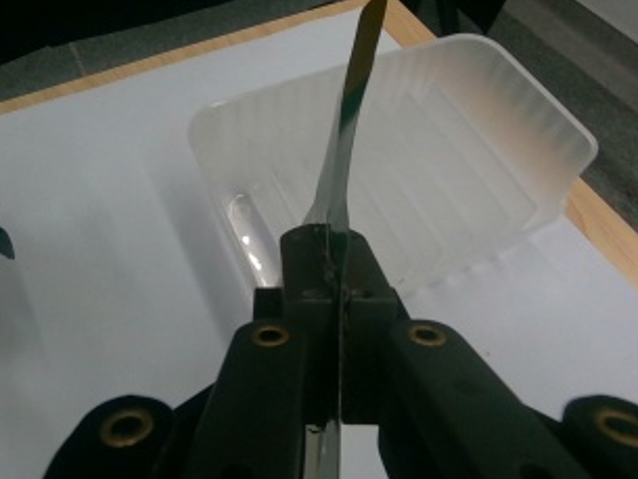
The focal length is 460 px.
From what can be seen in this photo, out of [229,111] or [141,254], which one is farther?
[141,254]

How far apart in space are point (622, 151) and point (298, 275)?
157.4 cm

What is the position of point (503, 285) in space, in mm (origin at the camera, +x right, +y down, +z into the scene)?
(133, 33, 343)

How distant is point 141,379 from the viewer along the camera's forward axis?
28.2 cm

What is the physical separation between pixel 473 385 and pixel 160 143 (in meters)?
0.363

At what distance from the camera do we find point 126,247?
1.063 ft

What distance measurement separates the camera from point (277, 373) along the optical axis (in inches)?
2.51

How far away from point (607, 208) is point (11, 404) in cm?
48.2

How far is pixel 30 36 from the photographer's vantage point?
112.3 cm

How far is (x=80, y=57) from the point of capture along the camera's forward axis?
1.230 metres

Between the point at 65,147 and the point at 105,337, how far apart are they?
174 mm

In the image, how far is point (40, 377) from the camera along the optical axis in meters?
0.275

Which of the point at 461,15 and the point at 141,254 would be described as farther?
the point at 461,15

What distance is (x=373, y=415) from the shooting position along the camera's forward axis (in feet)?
0.271

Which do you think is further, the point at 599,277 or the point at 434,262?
the point at 599,277

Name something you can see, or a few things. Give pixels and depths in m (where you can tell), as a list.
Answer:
- knife (346,120)
- tub (442,164): 0.330 m

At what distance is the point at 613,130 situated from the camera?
1.412 metres

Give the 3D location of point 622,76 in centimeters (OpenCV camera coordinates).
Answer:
(96.4, -52.2, 152.7)
